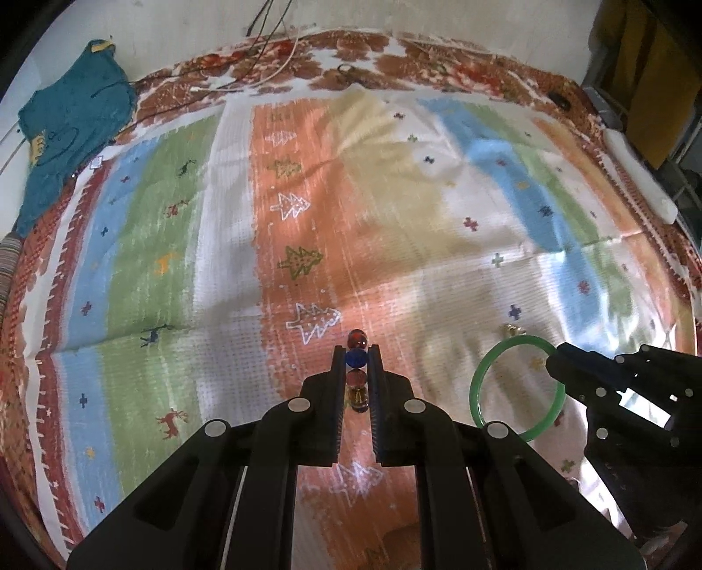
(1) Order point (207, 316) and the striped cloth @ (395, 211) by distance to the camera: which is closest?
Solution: point (207, 316)
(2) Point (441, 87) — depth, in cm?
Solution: around 48.8 centimeters
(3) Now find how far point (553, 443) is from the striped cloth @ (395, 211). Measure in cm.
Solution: around 29.4 centimeters
